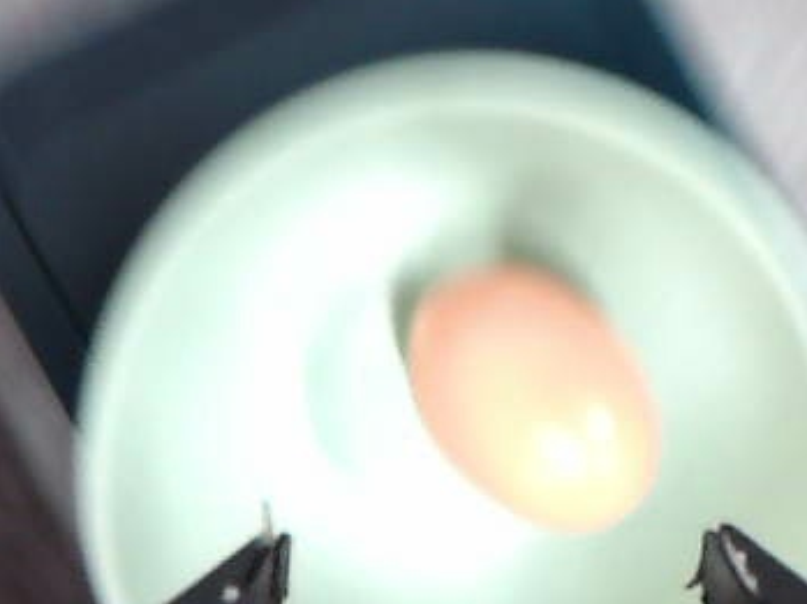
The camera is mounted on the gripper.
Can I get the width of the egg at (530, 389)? 67 millimetres
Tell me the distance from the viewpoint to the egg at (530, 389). 242 millimetres
